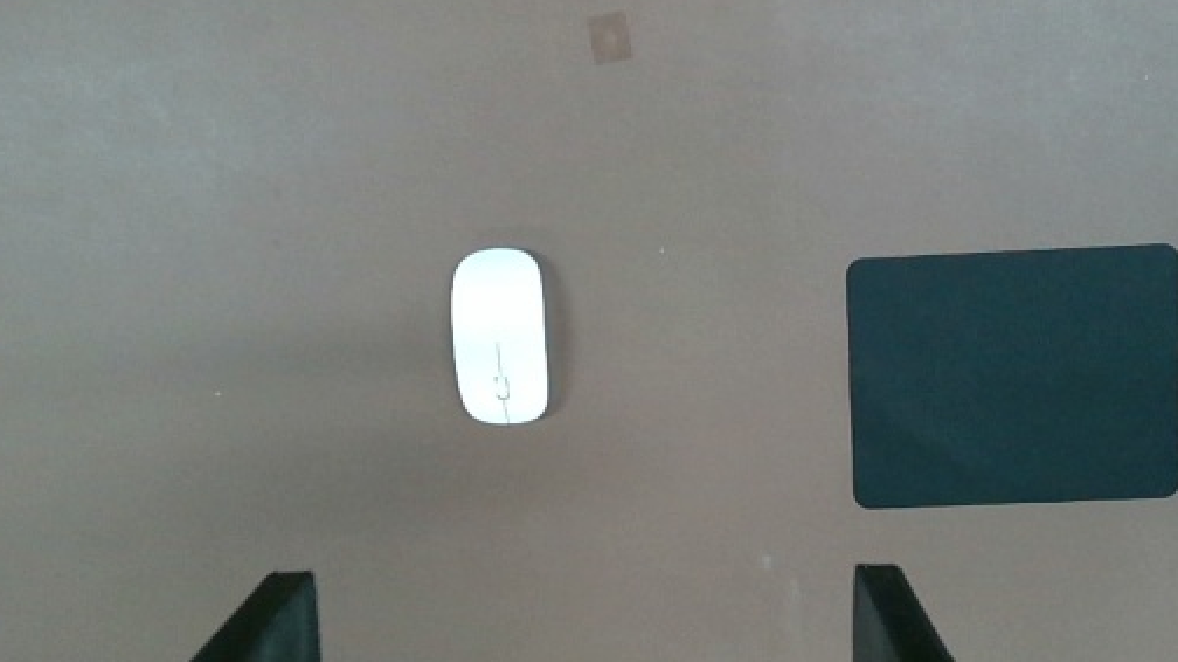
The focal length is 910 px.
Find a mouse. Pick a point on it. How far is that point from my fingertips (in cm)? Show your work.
Where the fingertips would meet: pixel (590, 584), depth ≈ 16.4 cm
Mouse: pixel (496, 279), depth ≈ 57.3 cm
Forward = object depth - fingertip depth = 57.3 - 16.4 = 40.9 cm
Right of the fingertips ≈ -8.5 cm
Down from the fingertips ≈ -3.8 cm
Total distance = √(forward² + right² + down²) = √(40.9² + (-8.5)² + (-3.8)²) = 41.9 cm
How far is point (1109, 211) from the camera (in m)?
0.560
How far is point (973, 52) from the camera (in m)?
0.555
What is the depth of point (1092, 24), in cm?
55.0
